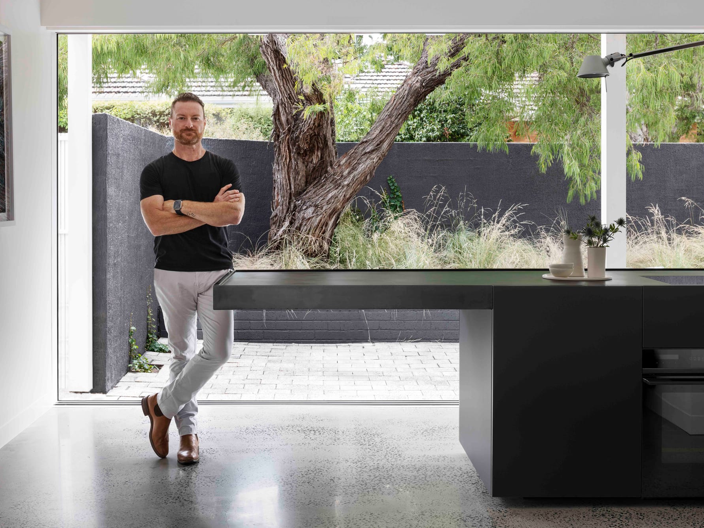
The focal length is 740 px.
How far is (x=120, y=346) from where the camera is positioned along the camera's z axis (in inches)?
185

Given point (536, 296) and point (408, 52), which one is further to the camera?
point (408, 52)

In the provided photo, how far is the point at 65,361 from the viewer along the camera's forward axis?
4.48 metres

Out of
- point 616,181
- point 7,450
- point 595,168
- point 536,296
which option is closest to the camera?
point 536,296

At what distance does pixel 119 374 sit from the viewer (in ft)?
15.5

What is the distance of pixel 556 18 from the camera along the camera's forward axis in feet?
12.8

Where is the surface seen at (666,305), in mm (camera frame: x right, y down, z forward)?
(1102, 145, 2594)

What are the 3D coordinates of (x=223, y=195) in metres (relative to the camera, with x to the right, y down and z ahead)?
(-0.55, -0.30, 3.22)

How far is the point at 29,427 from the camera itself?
3743 millimetres

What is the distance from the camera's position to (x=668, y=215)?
4959 millimetres

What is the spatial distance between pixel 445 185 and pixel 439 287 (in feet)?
9.29

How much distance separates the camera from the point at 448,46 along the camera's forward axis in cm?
520

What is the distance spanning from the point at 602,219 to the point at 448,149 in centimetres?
139

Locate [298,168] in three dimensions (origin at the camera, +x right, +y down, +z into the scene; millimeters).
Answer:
(-387, -695, 5444)

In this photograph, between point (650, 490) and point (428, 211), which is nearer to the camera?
point (650, 490)

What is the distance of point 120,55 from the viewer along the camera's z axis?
16.6 feet

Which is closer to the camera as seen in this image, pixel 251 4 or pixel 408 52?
pixel 251 4

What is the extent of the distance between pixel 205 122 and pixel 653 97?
318 centimetres

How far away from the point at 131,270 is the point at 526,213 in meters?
2.70

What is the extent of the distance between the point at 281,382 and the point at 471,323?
2052mm

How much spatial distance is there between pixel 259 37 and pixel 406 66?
106 centimetres

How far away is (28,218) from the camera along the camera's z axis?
3.73 metres

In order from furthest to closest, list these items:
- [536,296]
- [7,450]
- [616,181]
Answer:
[616,181], [7,450], [536,296]
